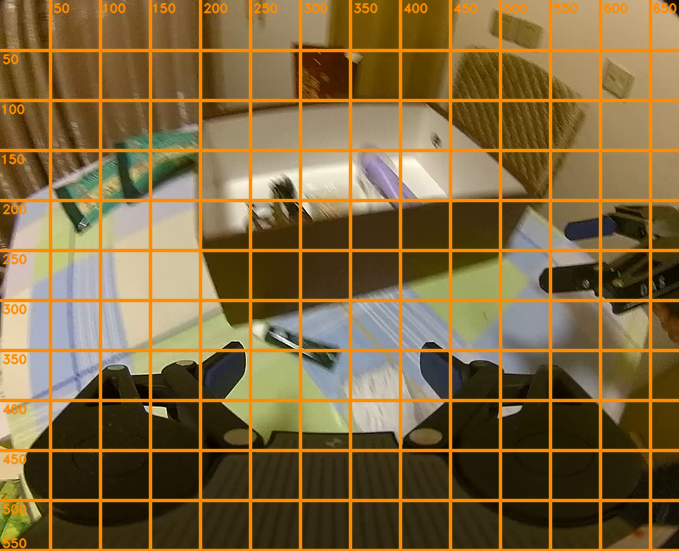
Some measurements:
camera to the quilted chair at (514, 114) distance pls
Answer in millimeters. 737mm
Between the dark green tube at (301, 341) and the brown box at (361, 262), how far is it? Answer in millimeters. 88mm
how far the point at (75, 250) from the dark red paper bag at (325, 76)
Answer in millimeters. 498mm
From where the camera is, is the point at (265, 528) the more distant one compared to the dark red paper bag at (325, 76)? no
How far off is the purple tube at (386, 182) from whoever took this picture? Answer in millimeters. 421mm
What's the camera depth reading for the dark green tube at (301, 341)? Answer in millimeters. 279mm
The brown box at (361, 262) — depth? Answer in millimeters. 276mm
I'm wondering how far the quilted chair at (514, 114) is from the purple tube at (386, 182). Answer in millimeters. 646mm
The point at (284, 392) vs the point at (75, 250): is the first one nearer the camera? yes
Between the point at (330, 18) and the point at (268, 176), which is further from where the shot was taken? the point at (330, 18)
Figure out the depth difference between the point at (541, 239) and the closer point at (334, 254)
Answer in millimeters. 156mm
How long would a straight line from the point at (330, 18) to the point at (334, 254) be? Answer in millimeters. 650mm
